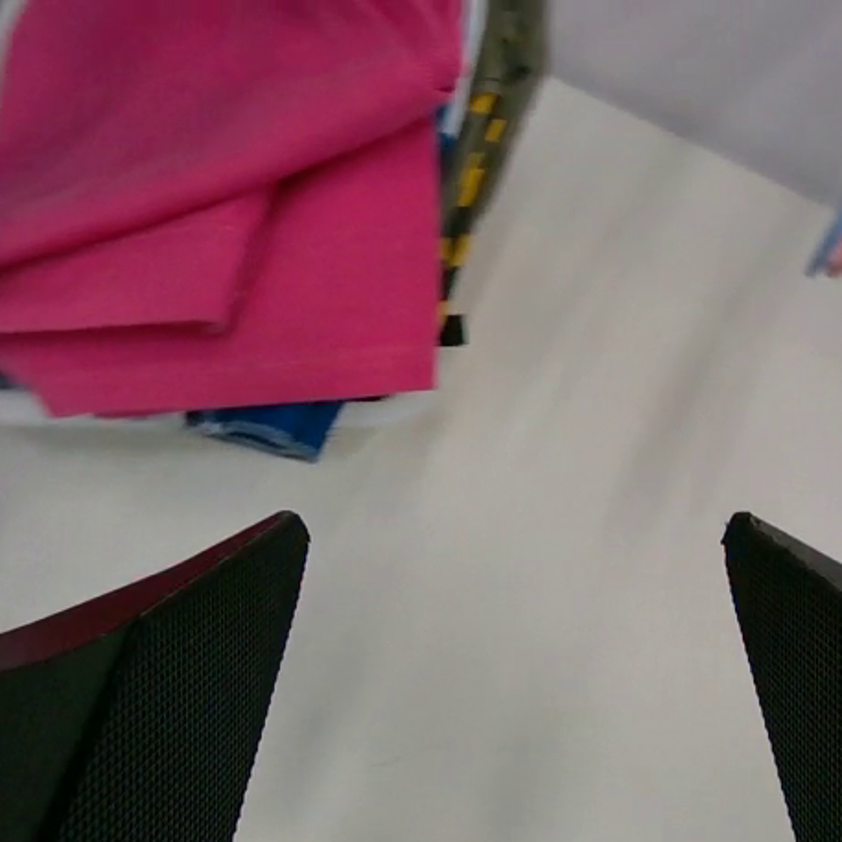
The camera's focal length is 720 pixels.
Operator: Please report the distance between the fingertips and the pink cloth at <128, 249>.
[A] 111.4 cm
[B] 20.5 cm
[C] 63.4 cm
[D] 36.1 cm
Robot: B
